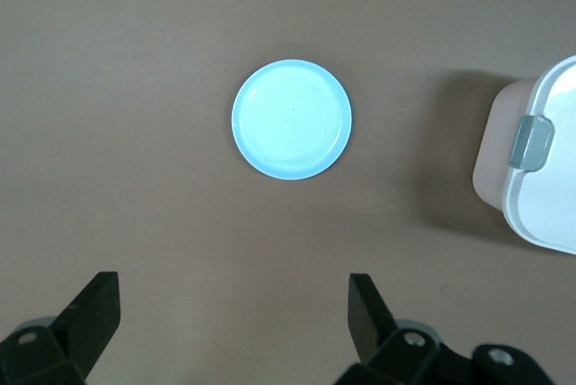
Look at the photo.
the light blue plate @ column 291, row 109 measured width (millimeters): 186
